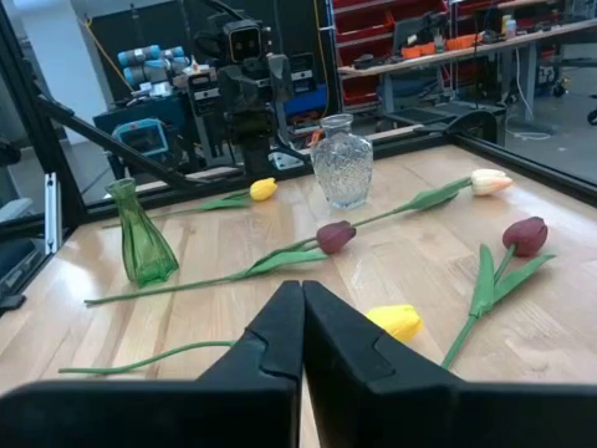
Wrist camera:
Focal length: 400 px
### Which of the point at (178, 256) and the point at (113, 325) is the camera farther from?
The point at (178, 256)

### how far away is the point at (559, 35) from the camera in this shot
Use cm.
313.5 centimeters

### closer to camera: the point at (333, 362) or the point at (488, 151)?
The point at (333, 362)

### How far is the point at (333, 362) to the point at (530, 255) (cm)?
40.5 centimeters

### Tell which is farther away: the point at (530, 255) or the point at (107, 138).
The point at (107, 138)

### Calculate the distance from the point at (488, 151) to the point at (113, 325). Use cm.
61.1 centimeters

